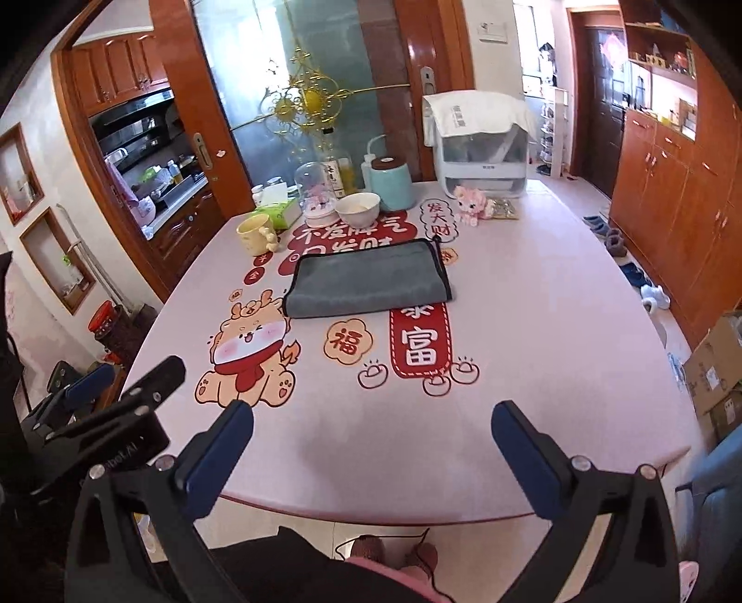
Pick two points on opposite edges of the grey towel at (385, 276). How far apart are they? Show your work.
Real size ~ 29.9 cm
Endpoints: (288, 291), (445, 268)
Size in pixels = sqrt((445 - 288)**2 + (291 - 268)**2) = 159 px
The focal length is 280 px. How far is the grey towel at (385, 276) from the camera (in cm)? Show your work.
Depth = focal length * real size / size in pixels = 280 * 29.9 / 159 = 52.7 cm
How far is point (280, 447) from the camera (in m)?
0.35
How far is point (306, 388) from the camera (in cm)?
40.8
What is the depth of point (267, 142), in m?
0.78
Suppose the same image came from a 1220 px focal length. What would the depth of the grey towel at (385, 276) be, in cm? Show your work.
Depth = focal length * real size / size in pixels = 1220 * 29.9 / 159 = 229.4 cm
